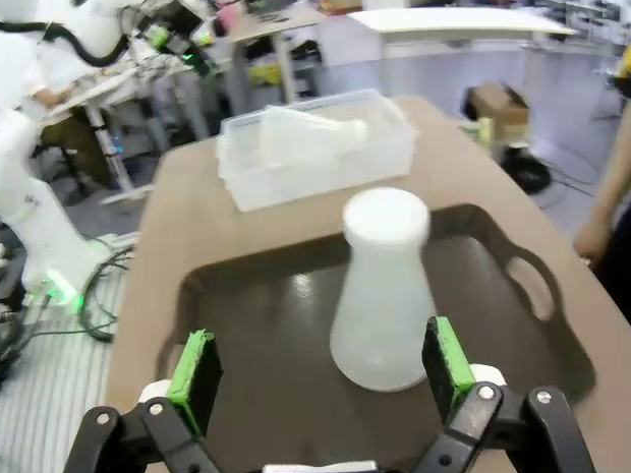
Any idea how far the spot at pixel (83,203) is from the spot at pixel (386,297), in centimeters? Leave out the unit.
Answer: 296.7
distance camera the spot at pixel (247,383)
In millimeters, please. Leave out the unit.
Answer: 338
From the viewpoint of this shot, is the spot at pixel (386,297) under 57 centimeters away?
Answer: yes
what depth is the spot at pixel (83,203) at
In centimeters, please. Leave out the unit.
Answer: 251.8
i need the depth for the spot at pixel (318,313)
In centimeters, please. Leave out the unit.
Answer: 38.8
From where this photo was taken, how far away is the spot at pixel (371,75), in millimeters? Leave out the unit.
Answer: 3453
